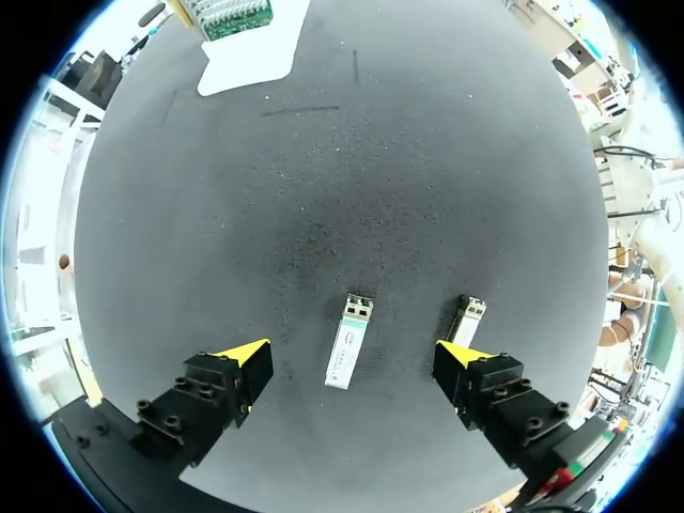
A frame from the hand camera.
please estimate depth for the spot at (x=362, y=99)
0.123 m.
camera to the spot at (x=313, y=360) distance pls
0.121 m.
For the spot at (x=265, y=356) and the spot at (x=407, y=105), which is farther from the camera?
The spot at (x=407, y=105).
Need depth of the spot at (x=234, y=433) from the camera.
0.116 m.
